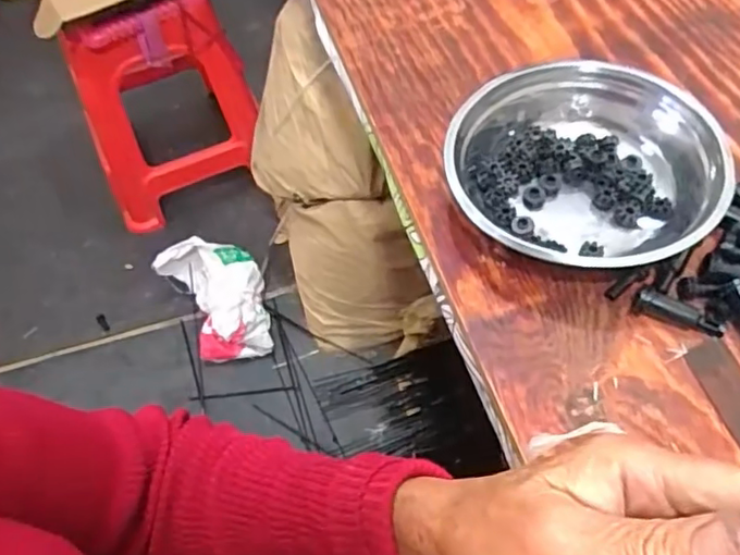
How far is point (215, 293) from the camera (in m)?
1.293
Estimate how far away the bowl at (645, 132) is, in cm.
55.1
